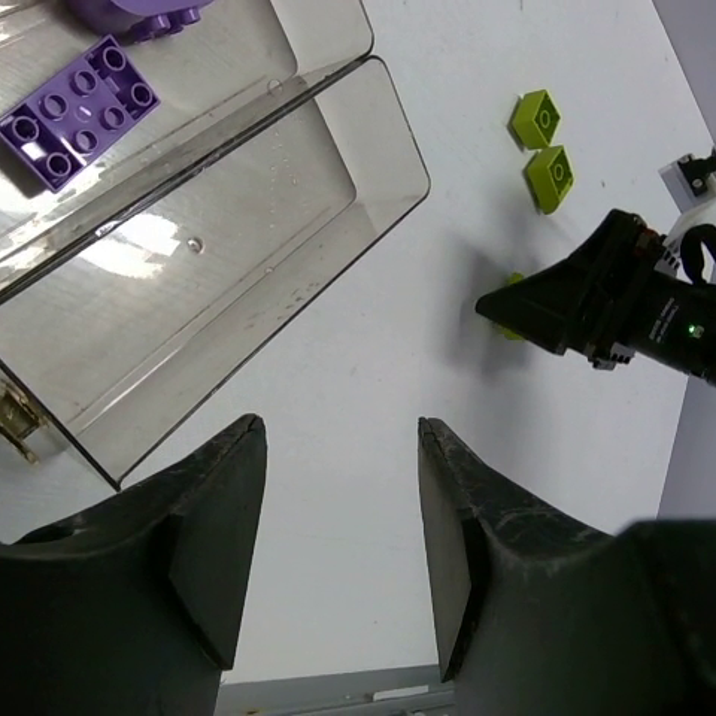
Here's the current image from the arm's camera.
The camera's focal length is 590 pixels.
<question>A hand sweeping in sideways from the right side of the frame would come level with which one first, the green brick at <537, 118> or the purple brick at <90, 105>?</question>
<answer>The green brick</answer>
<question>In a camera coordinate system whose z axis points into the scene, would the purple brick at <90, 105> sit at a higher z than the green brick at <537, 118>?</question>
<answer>No</answer>
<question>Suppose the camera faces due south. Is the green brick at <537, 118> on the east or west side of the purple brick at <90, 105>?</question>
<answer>West</answer>
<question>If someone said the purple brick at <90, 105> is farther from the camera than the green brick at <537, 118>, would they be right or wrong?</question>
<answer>Wrong</answer>
